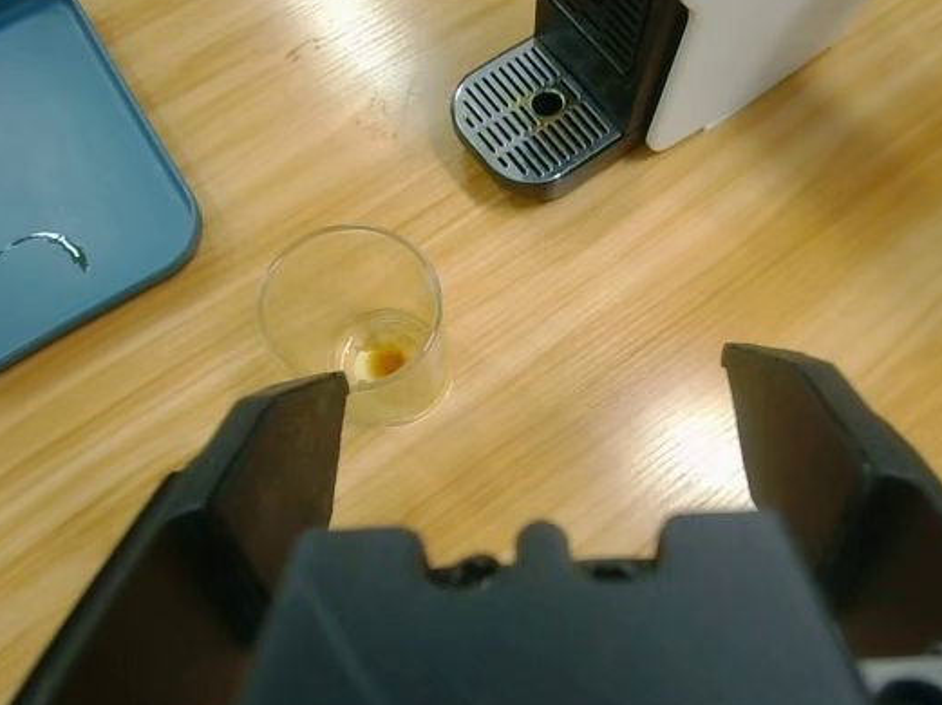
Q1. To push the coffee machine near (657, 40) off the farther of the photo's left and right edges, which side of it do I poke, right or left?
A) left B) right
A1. B

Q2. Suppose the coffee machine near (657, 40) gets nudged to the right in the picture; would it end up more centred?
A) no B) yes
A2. A

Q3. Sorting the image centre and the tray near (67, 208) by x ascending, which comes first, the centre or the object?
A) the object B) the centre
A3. A

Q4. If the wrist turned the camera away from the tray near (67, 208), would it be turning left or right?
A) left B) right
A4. B

